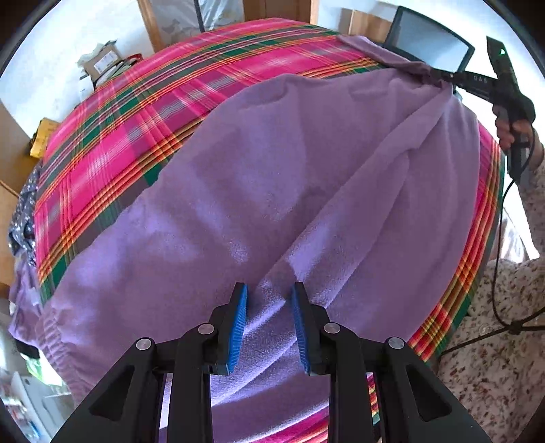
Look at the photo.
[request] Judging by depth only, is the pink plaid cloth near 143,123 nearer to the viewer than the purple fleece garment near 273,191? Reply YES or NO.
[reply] NO
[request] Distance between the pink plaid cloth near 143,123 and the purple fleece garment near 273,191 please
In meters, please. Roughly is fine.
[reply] 0.22 m
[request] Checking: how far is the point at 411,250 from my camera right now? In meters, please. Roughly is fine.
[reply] 0.14 m
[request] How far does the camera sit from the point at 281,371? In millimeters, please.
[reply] 113 mm
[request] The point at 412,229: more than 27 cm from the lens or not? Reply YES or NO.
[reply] NO
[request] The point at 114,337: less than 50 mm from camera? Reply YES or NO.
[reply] NO
